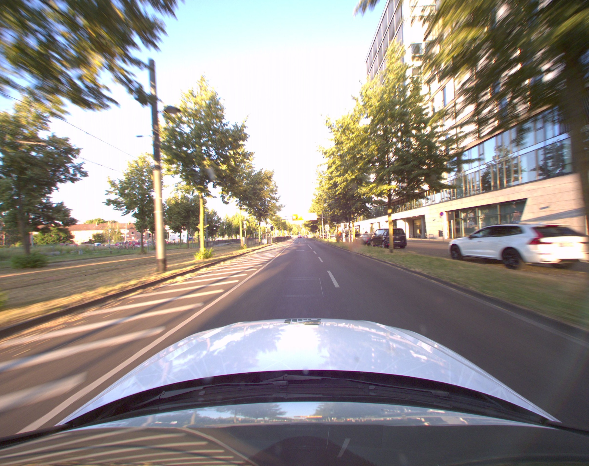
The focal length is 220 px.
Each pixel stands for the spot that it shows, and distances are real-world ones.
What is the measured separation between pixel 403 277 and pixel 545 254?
446 centimetres

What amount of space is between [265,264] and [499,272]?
9188mm

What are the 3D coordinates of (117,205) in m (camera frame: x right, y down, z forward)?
(-18.24, -2.77, 23.55)

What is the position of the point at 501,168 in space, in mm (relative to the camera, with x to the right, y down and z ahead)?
(19965, -6131, 21221)

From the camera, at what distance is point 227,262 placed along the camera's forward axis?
42.9 feet

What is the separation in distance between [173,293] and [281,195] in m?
29.2

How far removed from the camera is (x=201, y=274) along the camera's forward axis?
9.39 meters

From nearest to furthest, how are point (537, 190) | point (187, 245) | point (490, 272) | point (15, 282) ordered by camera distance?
point (490, 272)
point (15, 282)
point (537, 190)
point (187, 245)

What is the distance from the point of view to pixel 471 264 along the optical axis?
26.6 ft

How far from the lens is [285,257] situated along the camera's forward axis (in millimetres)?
15418

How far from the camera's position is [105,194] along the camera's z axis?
23847 millimetres

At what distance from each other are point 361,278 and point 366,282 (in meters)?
0.59

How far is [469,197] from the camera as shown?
79.1ft

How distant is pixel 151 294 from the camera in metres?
6.24

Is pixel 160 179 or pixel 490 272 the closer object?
pixel 490 272

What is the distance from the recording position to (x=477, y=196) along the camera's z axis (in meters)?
23.1

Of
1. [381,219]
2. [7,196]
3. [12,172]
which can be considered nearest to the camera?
[12,172]

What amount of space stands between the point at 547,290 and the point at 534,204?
18983mm

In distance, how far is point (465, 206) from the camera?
24.8m

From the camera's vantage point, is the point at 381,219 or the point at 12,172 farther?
the point at 381,219

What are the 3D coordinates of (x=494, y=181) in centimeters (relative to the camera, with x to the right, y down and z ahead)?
(1936, -497, 2131)

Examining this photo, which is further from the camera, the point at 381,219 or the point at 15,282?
the point at 381,219

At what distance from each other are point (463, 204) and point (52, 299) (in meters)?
32.1
